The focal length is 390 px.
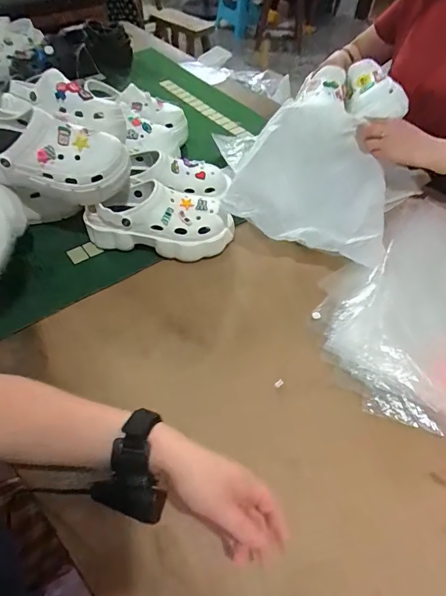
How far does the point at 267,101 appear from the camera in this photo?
1.20 metres

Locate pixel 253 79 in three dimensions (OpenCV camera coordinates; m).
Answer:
(0.089, -0.644, 1.181)

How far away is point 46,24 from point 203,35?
0.91 meters

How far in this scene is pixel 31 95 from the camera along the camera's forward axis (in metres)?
0.69

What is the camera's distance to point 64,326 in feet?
1.96

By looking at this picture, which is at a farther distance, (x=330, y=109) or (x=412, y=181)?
(x=412, y=181)

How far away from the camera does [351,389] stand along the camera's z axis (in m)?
0.56

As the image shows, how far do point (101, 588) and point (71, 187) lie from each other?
53.2 cm

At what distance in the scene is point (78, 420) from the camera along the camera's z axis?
0.36m

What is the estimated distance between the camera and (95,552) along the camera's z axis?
1.423 feet

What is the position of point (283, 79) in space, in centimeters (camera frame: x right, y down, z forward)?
(18.4, -66.4, 122.3)

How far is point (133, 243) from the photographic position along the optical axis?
2.282 feet

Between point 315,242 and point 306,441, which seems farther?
point 315,242

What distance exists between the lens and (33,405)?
365 mm

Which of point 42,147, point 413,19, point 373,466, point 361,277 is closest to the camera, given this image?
point 373,466

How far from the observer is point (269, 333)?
2.026 ft

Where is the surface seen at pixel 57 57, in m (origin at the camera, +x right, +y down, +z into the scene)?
(-0.436, -0.630, 1.034)

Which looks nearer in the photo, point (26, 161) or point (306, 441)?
point (306, 441)

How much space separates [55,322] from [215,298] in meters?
0.26

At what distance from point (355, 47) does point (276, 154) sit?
0.56 m

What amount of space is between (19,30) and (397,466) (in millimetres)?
1360

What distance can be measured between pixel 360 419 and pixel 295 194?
395 millimetres

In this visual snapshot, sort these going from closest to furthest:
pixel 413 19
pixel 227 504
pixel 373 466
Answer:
pixel 227 504, pixel 373 466, pixel 413 19
